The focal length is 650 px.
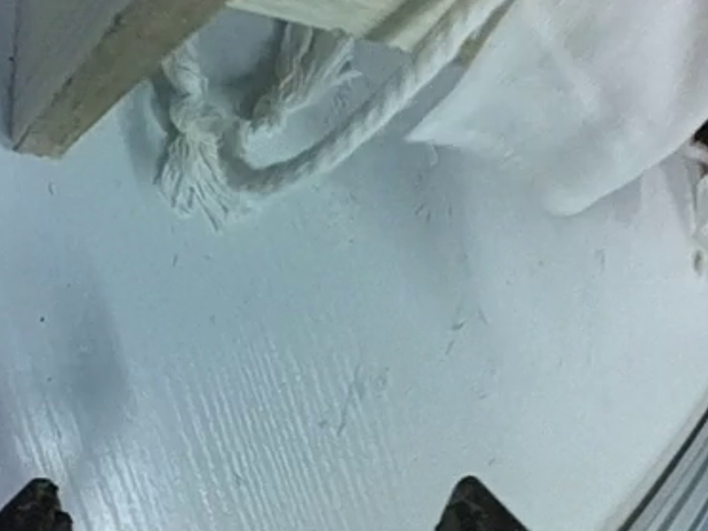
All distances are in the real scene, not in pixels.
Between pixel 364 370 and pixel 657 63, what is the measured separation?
0.128 meters

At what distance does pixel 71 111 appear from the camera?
12.1 centimetres

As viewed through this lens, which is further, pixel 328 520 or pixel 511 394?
pixel 511 394

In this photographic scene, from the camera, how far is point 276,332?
19.1cm

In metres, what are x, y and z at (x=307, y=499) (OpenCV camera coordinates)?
(-0.013, 0.072, 0.191)

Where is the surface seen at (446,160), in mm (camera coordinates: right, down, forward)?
(36, -40, 250)

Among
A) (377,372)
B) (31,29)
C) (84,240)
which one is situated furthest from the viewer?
(377,372)

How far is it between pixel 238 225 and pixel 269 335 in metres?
0.033

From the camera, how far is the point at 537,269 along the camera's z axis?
0.282 meters

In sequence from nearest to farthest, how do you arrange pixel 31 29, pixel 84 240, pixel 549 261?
1. pixel 31 29
2. pixel 84 240
3. pixel 549 261

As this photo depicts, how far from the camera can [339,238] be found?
0.210m

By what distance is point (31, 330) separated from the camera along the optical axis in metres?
0.144

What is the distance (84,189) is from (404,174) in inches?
4.61

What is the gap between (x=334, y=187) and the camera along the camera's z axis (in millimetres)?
211

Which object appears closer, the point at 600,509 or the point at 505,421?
the point at 505,421

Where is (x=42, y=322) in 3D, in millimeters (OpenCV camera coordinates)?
(-75, 15, 146)

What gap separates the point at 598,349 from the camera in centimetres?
31.0

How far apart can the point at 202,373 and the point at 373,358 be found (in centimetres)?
6.2

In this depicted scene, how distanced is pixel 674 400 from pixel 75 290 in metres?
0.356

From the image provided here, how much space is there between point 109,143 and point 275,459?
3.99 inches

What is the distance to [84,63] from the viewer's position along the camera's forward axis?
10.4 cm

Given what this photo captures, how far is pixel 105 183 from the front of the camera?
0.161m

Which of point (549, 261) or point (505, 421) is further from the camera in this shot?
point (549, 261)
